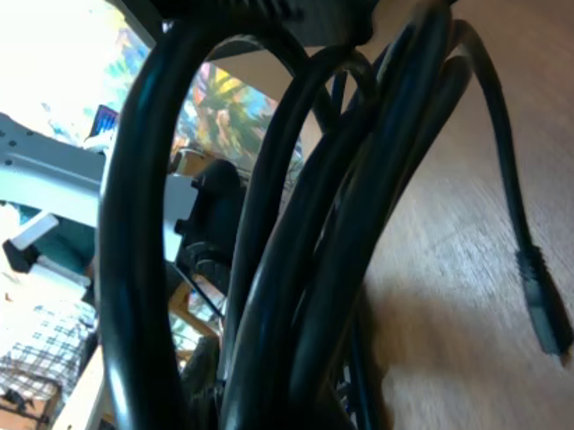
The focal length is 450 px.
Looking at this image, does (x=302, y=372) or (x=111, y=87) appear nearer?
(x=302, y=372)

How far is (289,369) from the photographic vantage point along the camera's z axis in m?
0.071

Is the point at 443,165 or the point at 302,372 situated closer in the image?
the point at 302,372

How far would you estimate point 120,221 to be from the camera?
60 millimetres

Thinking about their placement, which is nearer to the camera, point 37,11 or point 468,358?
point 468,358

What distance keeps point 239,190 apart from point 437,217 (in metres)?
0.174

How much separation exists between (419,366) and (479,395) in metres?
0.055

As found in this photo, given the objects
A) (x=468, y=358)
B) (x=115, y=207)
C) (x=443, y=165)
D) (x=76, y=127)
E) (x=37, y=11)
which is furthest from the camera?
(x=76, y=127)

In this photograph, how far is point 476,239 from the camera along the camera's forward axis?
1.104ft

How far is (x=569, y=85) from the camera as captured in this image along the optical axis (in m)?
0.324

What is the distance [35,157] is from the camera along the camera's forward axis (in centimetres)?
36.1

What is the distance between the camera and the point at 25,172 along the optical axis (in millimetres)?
352

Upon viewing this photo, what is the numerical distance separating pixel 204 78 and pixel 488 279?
247.0 centimetres

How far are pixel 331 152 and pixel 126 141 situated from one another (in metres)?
0.035

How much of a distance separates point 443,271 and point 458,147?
11.7 cm

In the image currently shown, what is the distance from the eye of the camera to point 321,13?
10.2 centimetres

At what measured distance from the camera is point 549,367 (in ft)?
0.822

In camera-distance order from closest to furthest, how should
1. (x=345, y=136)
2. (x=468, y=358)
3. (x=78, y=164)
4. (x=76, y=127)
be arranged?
1. (x=345, y=136)
2. (x=468, y=358)
3. (x=78, y=164)
4. (x=76, y=127)

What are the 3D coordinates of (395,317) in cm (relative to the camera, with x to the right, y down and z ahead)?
(8.7, 8.3, 37.6)

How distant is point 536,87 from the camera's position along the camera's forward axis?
35.1cm

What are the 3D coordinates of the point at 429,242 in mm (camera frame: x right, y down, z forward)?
(116, 22, 381)

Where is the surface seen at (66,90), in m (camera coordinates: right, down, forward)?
(-1.185, -0.671, 2.334)

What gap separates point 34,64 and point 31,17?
24.0 cm
